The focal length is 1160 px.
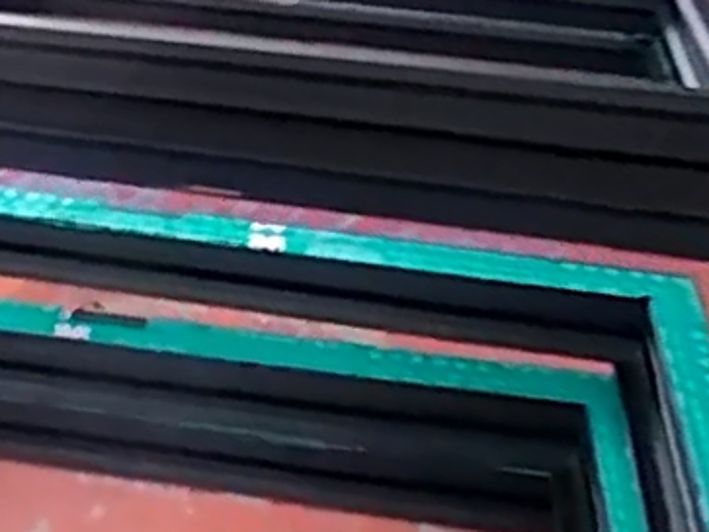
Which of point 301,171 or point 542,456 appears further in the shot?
point 301,171

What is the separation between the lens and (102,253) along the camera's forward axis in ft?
3.47

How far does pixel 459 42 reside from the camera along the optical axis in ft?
6.04

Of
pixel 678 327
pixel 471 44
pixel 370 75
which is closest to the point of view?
pixel 678 327

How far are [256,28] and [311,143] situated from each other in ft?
1.63

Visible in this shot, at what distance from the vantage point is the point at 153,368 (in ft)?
3.34

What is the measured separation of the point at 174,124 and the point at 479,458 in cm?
65.9

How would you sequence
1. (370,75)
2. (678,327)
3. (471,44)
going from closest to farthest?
(678,327)
(370,75)
(471,44)

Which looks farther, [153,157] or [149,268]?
[153,157]

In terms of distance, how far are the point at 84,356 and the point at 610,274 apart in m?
0.46

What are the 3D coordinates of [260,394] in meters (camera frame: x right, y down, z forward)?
(-0.083, 0.111, 1.021)

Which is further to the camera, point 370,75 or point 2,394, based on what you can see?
point 370,75

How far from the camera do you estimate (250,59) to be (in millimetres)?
1409

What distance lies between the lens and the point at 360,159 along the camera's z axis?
1.47 m

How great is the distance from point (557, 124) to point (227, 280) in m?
0.55

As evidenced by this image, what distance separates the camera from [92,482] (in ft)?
3.40

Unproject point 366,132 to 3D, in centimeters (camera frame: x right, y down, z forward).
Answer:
(1.4, -16.8, 145.4)

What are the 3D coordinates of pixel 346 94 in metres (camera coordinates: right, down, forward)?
(-0.010, -0.209, 1.417)

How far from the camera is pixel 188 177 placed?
150.4 centimetres

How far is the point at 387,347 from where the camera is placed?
3.428 feet

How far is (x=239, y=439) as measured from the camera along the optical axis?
1.03 m

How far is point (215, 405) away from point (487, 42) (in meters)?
0.99

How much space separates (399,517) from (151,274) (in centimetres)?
30.7
